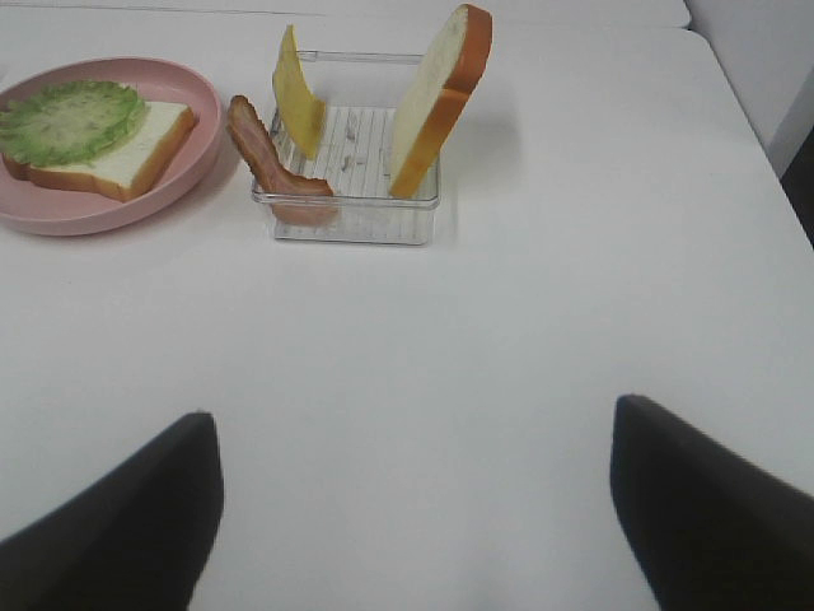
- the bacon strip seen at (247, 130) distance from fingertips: 0.36 m
